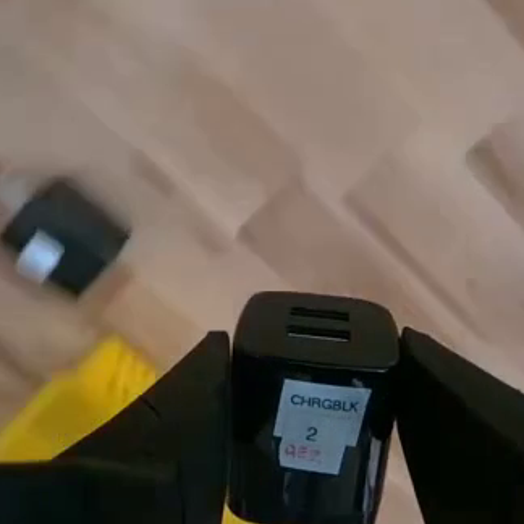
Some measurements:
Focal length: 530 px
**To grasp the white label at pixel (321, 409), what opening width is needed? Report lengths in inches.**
0.6 in

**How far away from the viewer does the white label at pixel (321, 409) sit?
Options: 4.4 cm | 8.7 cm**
8.7 cm

